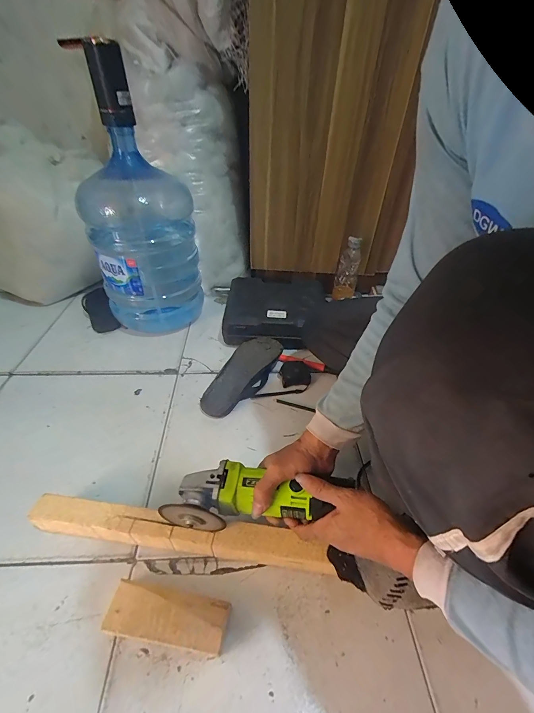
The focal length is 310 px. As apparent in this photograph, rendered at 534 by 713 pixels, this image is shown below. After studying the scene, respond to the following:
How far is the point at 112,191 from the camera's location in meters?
0.661

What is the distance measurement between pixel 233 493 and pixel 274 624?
0.190 m

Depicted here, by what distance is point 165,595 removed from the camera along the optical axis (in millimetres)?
415

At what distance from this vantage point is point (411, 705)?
36.9 centimetres

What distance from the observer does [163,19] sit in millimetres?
722

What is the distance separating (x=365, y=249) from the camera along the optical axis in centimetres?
91.0

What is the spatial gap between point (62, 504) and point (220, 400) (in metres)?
0.316

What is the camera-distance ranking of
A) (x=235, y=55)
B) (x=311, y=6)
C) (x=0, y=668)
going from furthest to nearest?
(x=235, y=55), (x=311, y=6), (x=0, y=668)

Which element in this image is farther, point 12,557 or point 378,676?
point 12,557

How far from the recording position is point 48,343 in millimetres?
795

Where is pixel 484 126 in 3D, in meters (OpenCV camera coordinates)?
(0.148, -0.155, 0.209)

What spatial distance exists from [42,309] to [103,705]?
3.006 ft

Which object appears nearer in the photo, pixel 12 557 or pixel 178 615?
pixel 178 615

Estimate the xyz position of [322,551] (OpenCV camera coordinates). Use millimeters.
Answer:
(80, 277, 439)

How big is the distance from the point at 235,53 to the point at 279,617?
1135 mm

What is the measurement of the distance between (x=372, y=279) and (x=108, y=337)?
0.833m

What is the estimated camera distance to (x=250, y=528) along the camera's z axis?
46.1cm

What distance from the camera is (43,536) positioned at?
0.488 meters

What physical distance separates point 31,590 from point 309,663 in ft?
1.297

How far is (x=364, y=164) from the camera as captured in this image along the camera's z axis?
780mm

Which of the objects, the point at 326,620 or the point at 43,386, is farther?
the point at 43,386

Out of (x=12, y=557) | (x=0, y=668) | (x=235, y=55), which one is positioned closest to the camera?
(x=0, y=668)

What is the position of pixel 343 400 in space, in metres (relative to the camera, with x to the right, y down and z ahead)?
(0.104, 0.059, 0.420)
